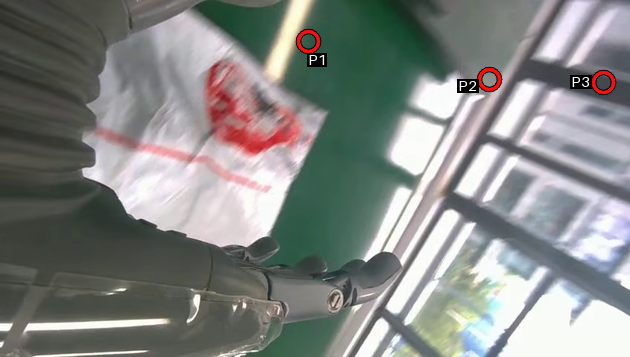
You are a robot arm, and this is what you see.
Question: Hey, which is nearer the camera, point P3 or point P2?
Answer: point P2

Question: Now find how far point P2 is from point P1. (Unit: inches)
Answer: 17.8 inches

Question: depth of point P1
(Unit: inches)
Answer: 13.5 inches

